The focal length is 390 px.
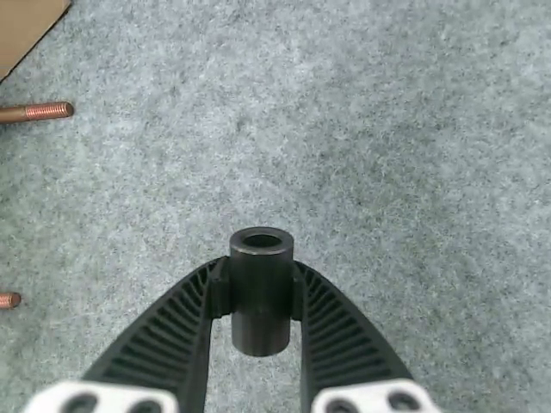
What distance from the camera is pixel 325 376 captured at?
3.29 inches

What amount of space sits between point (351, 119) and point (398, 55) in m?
0.04

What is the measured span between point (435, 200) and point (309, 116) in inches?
3.23

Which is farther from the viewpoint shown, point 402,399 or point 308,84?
point 308,84

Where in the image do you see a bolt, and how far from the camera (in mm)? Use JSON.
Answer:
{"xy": [34, 113], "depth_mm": 248}

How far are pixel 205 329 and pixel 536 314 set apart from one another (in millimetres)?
163

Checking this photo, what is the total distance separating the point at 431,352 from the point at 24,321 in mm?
235

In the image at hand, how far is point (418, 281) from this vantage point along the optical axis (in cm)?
19.6

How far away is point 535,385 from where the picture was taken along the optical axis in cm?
17.9

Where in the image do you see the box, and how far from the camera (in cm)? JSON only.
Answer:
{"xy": [26, 26], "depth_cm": 25.0}

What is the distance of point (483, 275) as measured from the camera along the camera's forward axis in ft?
0.63

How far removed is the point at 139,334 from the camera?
9.2 centimetres

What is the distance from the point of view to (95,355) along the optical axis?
22.5 centimetres

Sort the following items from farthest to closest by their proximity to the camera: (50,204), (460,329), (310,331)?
(50,204) → (460,329) → (310,331)

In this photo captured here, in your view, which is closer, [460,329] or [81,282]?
[460,329]

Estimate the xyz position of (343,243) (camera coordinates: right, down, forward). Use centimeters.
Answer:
(3.2, 1.9, 20.6)

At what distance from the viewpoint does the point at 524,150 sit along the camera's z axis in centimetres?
19.6

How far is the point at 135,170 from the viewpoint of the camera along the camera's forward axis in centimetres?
23.7

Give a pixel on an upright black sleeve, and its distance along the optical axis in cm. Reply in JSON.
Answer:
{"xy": [260, 288], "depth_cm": 12.1}

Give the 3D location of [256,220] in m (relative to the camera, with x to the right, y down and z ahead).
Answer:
(-0.015, 0.008, 0.217)
